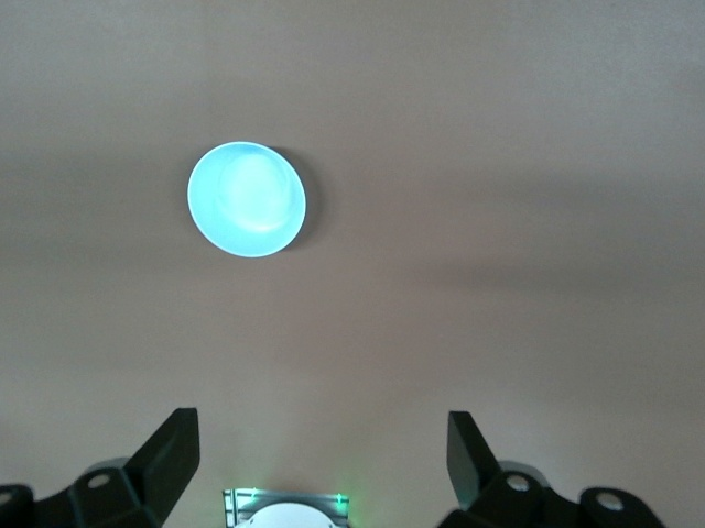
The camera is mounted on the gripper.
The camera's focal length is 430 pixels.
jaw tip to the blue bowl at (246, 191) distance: 355 millimeters
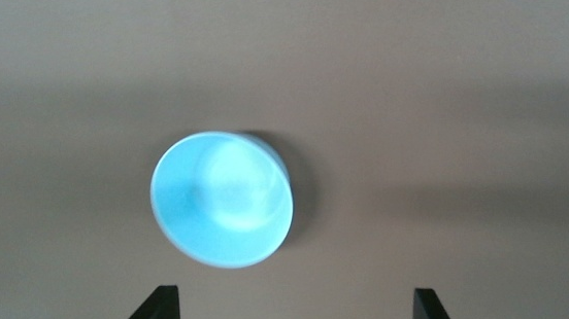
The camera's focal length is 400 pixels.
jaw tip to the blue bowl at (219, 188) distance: 224 millimeters
